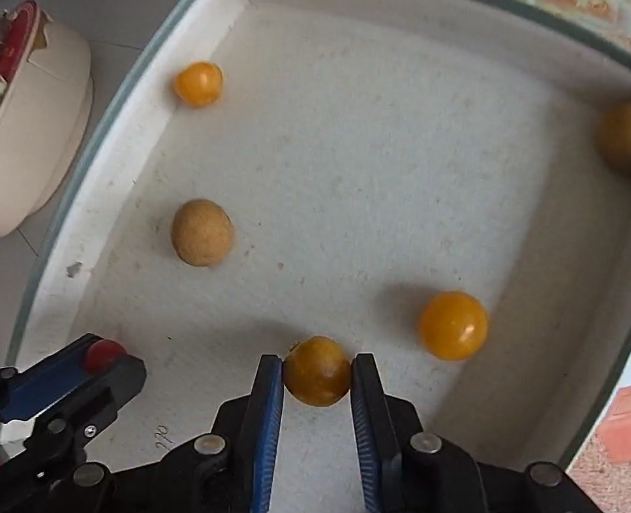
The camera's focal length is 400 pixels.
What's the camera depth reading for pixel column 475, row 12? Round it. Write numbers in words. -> Twelve centimetres.
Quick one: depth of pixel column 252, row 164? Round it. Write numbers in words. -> Sixteen centimetres.
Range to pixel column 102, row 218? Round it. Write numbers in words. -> Eighteen centimetres.
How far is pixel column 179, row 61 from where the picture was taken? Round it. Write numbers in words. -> Seventeen centimetres.
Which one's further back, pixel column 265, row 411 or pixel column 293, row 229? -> Pixel column 293, row 229.
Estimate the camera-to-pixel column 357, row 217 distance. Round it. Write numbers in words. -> Fourteen centimetres.
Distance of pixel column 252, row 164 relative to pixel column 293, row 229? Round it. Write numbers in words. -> Three centimetres.
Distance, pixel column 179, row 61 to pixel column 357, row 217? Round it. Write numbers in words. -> Twelve centimetres.
